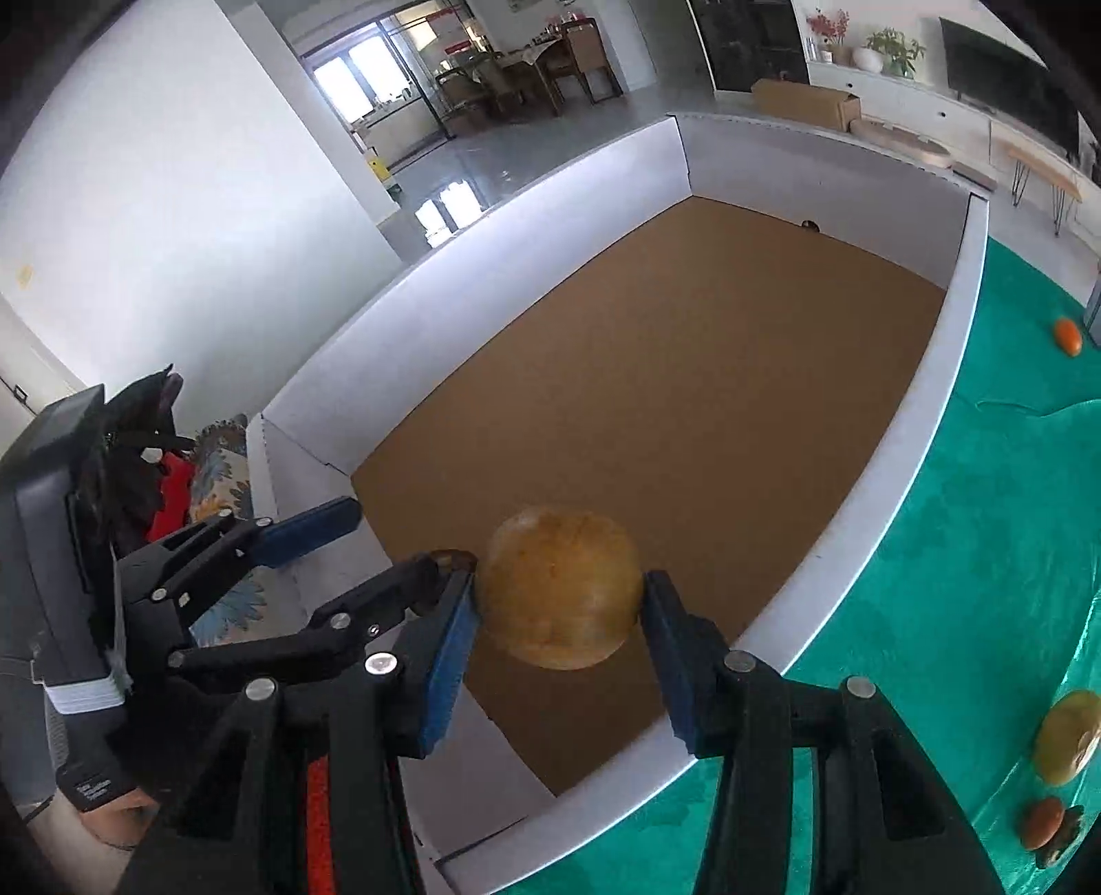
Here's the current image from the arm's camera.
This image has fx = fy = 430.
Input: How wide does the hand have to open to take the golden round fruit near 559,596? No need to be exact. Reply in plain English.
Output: Somewhere near 4 cm.
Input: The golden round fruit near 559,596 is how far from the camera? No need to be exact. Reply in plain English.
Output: Around 10 cm.
